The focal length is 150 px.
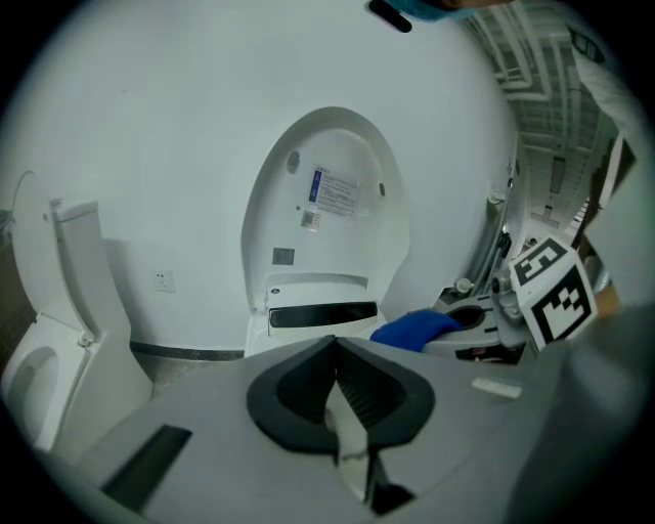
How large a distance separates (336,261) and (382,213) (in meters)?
0.208

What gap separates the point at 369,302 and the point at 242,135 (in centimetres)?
59.5

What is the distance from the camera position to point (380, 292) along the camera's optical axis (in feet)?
1.580

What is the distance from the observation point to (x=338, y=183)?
0.382 meters

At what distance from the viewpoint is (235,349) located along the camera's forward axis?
588 millimetres

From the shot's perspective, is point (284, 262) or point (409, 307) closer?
point (284, 262)

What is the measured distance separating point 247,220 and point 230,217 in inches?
7.79

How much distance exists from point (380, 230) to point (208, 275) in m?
0.575

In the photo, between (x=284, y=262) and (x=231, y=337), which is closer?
(x=284, y=262)

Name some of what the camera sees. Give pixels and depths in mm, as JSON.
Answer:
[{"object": "cloth", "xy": [416, 328], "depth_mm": 159}]

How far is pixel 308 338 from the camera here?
32.9 cm

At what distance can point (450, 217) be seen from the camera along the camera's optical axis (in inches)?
29.72

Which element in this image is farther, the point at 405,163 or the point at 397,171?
the point at 405,163

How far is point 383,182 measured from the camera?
429 millimetres

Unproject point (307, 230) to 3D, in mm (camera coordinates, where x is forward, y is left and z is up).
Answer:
(375, 52, 75)

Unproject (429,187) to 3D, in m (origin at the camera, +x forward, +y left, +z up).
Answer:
(0.604, -0.466, 0.340)

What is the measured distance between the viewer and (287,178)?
32.4cm

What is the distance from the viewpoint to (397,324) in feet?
0.595
